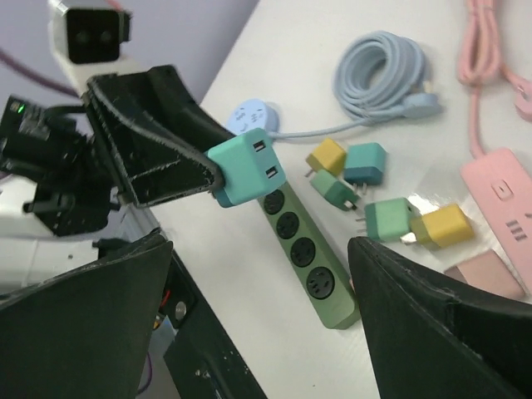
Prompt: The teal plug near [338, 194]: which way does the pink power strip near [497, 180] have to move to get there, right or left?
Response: left

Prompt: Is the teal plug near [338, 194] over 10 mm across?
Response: yes

